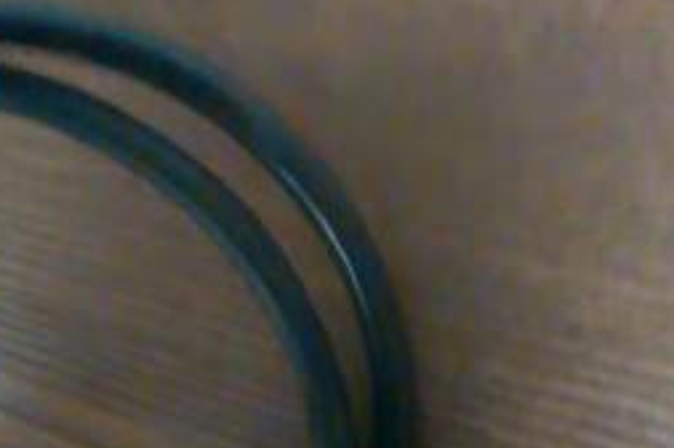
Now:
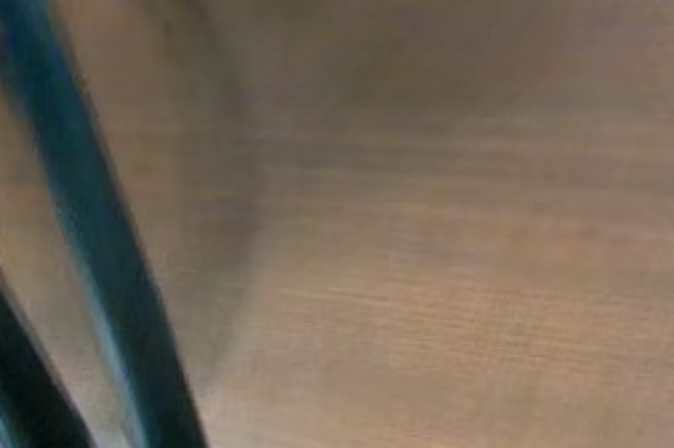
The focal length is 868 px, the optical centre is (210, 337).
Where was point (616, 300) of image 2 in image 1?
out of view
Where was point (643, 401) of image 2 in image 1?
out of view
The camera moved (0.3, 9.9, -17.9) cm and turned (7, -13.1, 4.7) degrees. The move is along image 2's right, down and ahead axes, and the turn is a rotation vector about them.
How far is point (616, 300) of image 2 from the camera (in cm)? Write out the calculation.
Match in image 1: out of view, so can't triangulate
Estimated depth: about 23.6 cm
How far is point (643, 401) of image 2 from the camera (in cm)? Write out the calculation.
Match in image 1: out of view, so can't triangulate
Estimated depth: about 23.0 cm
